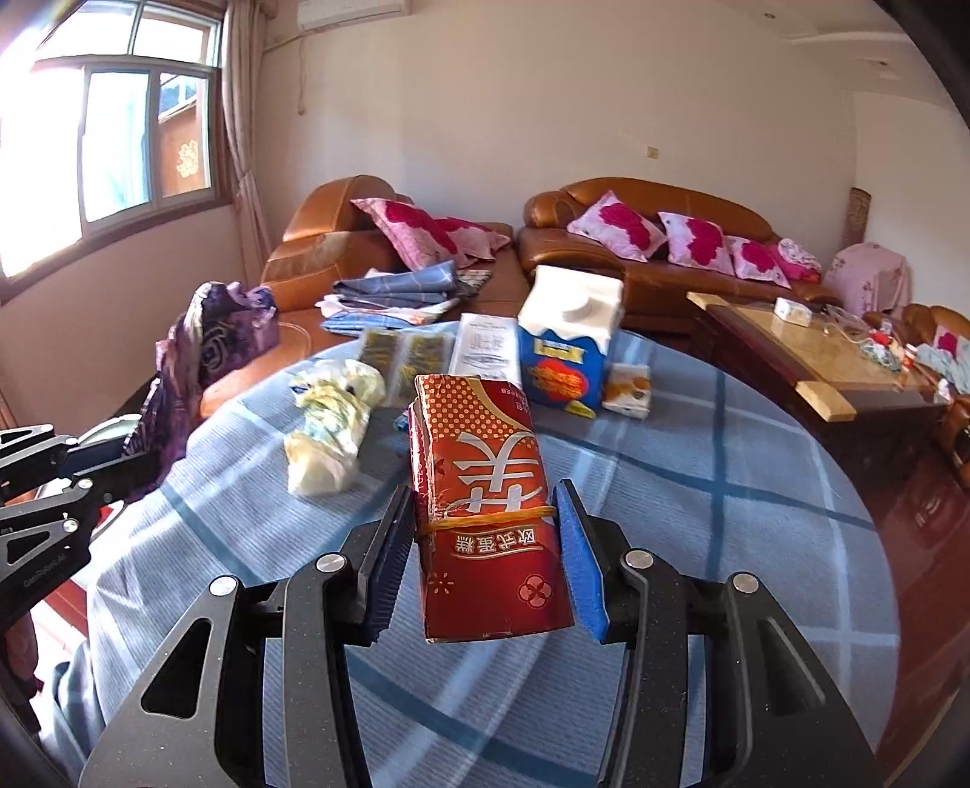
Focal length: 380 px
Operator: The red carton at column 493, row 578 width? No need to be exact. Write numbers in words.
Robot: four centimetres
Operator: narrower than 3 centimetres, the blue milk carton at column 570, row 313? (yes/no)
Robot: no
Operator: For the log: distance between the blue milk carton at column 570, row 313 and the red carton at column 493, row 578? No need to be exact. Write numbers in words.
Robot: twenty-one centimetres
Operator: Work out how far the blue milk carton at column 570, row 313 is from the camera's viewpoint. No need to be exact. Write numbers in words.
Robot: twenty-six centimetres
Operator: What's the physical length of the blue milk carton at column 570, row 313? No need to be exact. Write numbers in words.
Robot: eleven centimetres
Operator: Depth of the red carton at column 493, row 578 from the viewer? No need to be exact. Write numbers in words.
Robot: ten centimetres
